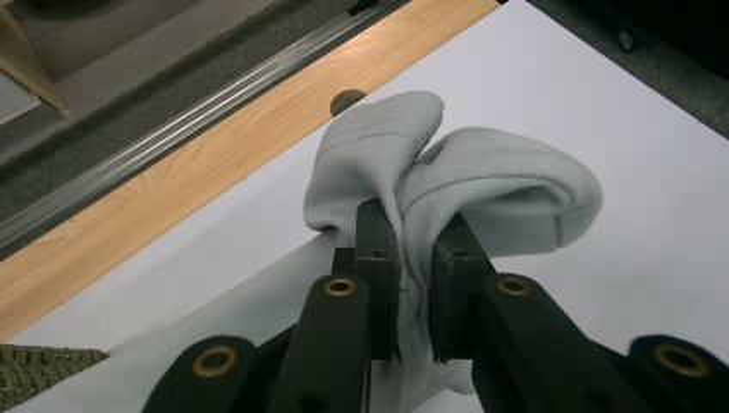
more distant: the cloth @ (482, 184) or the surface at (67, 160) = the surface at (67, 160)
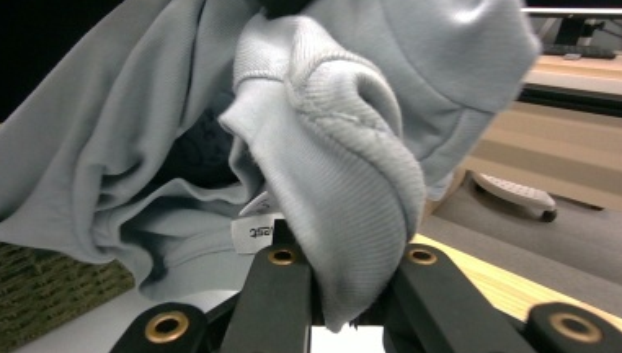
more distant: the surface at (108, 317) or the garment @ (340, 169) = the surface at (108, 317)
